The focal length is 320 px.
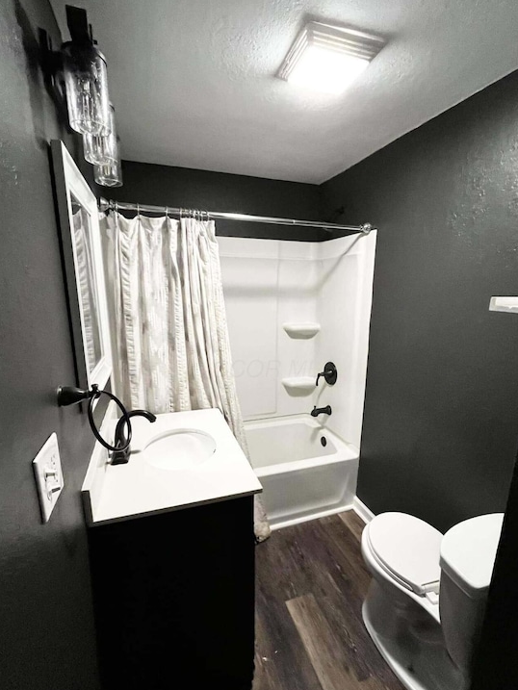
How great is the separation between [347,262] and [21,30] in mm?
1892

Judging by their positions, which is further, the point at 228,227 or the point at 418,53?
the point at 228,227

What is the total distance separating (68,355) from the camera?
0.87m

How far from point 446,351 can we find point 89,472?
1572mm

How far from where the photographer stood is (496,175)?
128 centimetres

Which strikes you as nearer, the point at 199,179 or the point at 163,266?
the point at 163,266

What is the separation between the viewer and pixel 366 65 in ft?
3.99

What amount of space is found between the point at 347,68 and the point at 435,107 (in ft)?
1.75

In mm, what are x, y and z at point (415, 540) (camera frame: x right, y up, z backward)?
(703, -880, -1325)

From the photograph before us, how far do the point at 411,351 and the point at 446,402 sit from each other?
13.3 inches

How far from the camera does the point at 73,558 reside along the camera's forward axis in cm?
76

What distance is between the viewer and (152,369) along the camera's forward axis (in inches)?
74.3

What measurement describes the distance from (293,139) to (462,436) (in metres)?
1.77

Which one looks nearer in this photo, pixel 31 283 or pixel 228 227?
pixel 31 283

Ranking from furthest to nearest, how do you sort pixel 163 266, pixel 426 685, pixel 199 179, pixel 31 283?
1. pixel 199 179
2. pixel 163 266
3. pixel 426 685
4. pixel 31 283

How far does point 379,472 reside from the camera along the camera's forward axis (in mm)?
1955

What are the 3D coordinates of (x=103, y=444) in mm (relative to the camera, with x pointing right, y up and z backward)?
(-468, -305, -963)

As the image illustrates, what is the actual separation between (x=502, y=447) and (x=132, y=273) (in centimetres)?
198

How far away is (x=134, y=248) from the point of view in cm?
185

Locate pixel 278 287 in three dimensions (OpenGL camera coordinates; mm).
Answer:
(167, 453, -2600)

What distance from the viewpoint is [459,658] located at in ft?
2.99

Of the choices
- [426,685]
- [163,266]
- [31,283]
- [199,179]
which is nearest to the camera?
[31,283]

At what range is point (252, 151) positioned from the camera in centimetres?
200
